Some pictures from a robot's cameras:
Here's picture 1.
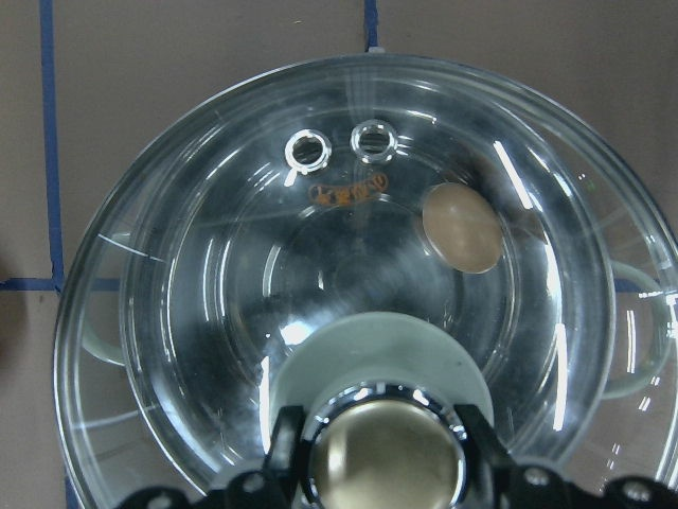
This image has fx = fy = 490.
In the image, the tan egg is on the right.
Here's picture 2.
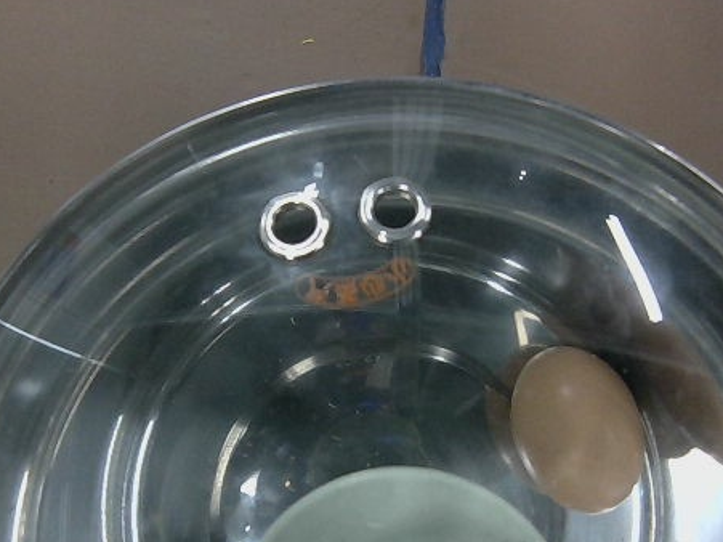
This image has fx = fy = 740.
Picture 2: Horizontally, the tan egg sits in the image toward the right.
